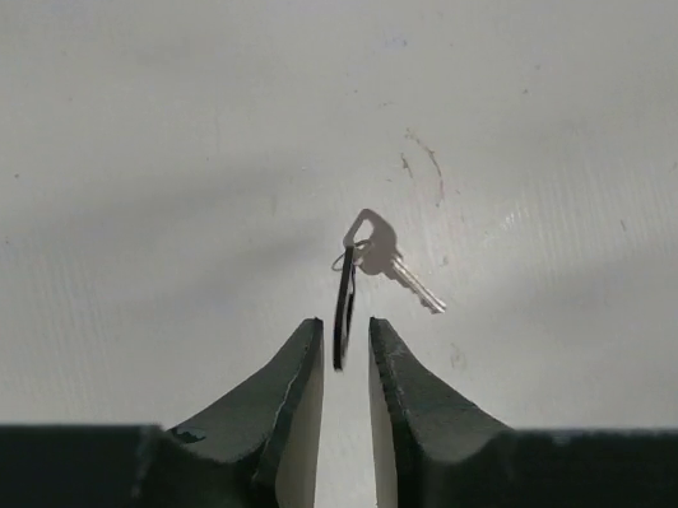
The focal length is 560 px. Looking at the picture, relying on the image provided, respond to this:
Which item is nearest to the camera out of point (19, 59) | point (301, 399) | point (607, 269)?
point (301, 399)

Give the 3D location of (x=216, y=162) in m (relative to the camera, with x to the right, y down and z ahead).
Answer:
(-0.067, -0.050, 0.305)

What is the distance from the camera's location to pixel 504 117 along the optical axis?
0.322 meters

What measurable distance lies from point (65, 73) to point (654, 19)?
344 mm

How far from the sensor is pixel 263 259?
1.009ft

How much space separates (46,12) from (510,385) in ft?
1.082

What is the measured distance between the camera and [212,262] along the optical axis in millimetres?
305

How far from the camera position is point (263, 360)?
1.008 feet

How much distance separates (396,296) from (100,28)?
0.712 feet

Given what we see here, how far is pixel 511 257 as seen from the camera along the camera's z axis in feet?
1.057

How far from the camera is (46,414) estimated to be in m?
0.296

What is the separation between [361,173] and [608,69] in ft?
0.542

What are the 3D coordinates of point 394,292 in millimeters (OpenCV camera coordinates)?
(32, 22, 315)

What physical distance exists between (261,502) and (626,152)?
34.6 cm

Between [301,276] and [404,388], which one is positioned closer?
[404,388]

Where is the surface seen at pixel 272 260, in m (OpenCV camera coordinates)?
(-0.037, 0.004, 0.308)

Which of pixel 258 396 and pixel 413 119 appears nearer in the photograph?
pixel 258 396

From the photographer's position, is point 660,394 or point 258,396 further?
point 660,394

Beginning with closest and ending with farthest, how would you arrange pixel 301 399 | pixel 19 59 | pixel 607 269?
pixel 301 399
pixel 19 59
pixel 607 269

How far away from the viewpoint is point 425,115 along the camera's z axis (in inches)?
12.48

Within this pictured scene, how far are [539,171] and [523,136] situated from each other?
0.074 ft

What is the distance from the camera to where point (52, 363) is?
297 millimetres

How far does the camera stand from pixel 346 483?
31.1cm
